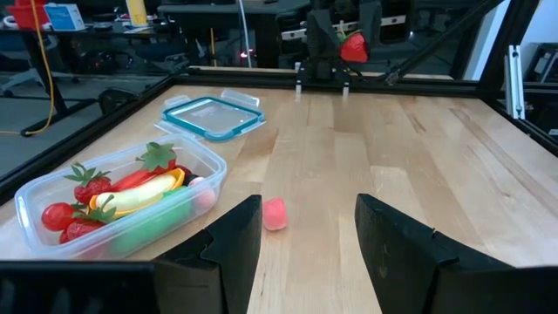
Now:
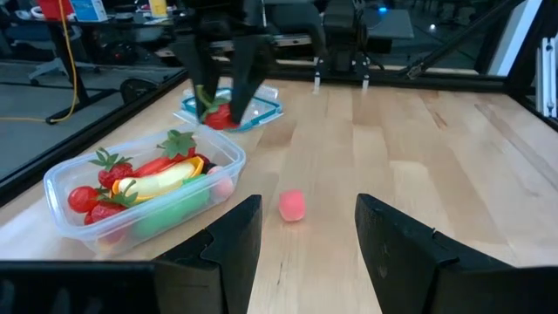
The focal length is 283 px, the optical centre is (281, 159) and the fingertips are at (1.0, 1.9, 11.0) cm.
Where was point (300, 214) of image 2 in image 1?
[282, 223]
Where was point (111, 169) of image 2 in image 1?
[87, 184]
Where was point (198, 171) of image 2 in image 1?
[179, 183]
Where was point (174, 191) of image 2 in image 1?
[154, 204]
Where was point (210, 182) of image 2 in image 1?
[192, 194]
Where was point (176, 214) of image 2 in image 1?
[157, 227]
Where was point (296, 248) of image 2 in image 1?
[279, 257]
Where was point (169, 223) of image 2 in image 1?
[149, 238]
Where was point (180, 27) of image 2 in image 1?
[160, 36]
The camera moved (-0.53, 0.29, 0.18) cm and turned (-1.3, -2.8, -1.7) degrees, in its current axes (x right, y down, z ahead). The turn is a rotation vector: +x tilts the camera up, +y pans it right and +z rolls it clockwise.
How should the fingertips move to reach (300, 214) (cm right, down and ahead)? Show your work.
Match in image 1: (282, 223)
Lens distortion: small
Without the rotation = (282, 223) rotated by (1.3, 2.8, 1.7) degrees = (294, 217)
Shift in x = 294 - 300 = -6 px, too small to triangulate
Depth by eye: about 28.2 cm
Right of the camera = (x - centre x) * depth / focal length = (300 - 281) * 28.2 / 283 = 1.9 cm
Down from the camera = (y - centre y) * depth / focal length = (214 - 159) * 28.2 / 283 = 5.5 cm
From the fingertips = (right, down, depth) - fingertips = (1.9, 5.5, 28.2) - (1.0, 1.9, 11.0) = (0.9, 3.6, 17.2) cm
Between the fingers? no
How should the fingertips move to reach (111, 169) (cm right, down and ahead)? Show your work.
Match in image 1: (87, 184)
Lens distortion: small
Without the rotation = (87, 184) rotated by (1.3, 2.8, 1.7) degrees = (106, 171)
Shift in x = 106 - 111 = -5 px, too small to triangulate
Depth by eye: about 28.4 cm
Right of the camera: about -17.3 cm
Down from the camera: about 1.0 cm
From the fingertips = (right, down, depth) - fingertips = (-17.3, 1.0, 28.4) - (1.0, 1.9, 11.0) = (-18.3, -0.9, 17.4) cm
Between the fingers? no
